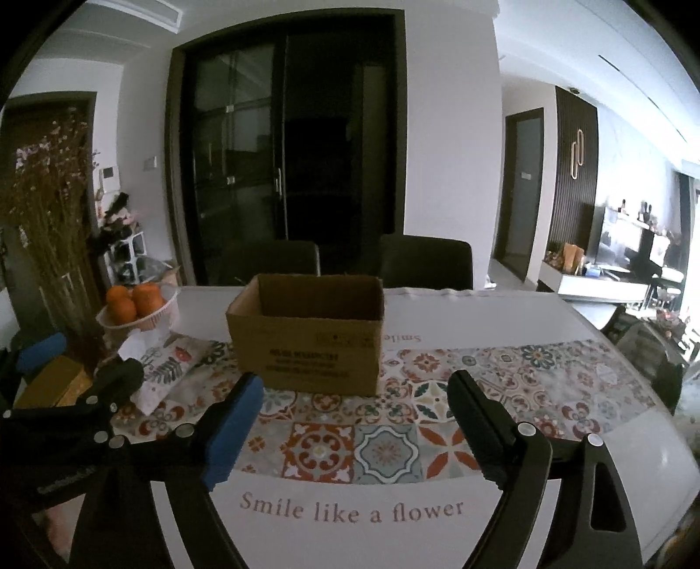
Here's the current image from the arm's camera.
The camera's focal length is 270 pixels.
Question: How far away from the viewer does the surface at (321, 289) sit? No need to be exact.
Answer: approximately 490 mm

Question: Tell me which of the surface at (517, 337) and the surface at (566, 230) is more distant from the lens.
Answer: the surface at (566, 230)

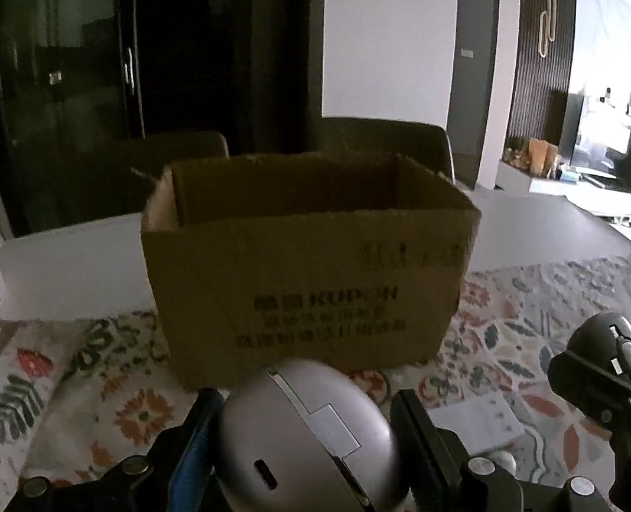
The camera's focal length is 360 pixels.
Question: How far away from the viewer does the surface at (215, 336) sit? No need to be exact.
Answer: approximately 243 mm

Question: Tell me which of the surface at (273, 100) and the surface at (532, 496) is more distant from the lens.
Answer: the surface at (273, 100)

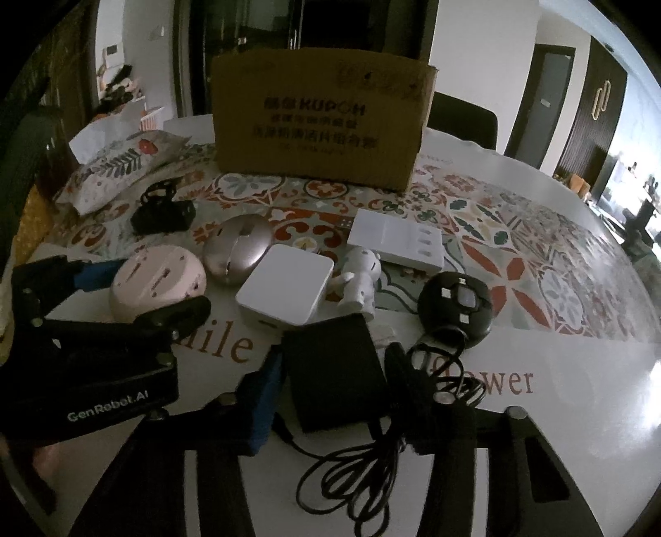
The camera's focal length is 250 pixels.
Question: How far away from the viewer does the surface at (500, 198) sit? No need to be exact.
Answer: approximately 316 mm

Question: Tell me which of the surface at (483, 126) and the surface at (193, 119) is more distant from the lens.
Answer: the surface at (483, 126)

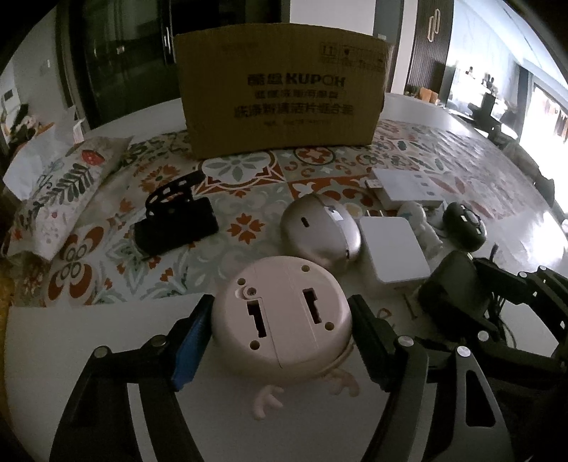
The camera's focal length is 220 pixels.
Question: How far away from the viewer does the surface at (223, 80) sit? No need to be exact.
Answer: approximately 161 mm

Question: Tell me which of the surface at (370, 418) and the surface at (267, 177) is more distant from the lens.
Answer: the surface at (267, 177)

